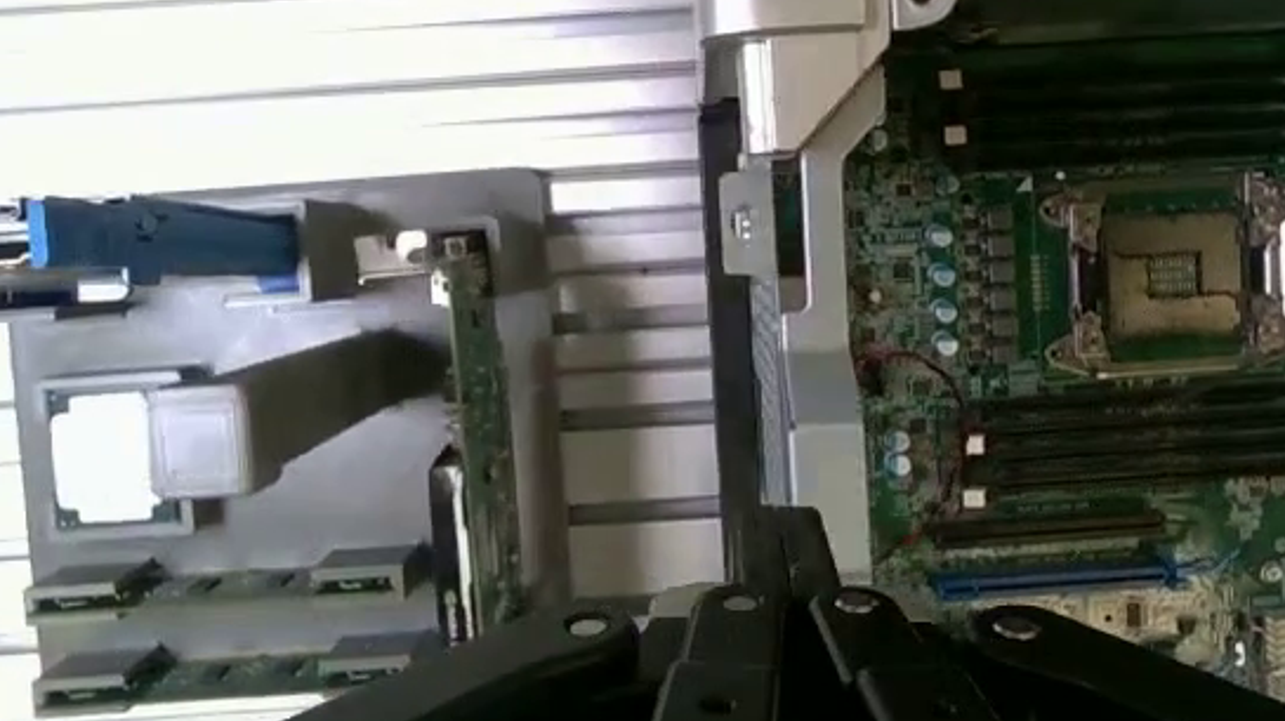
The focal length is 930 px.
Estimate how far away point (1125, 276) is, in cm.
36.0
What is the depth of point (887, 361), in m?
0.36
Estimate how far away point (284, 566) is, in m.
0.37
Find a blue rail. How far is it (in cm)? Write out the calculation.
Location: (166, 241)
Endpoints: (162, 199), (162, 279)
Apparent span = 279 − 199 = 80 px
True span ≈ 2.3 cm
Distance = focal length × true span ÷ apparent span = 930 × 2.3 ÷ 80 = 26.7 cm
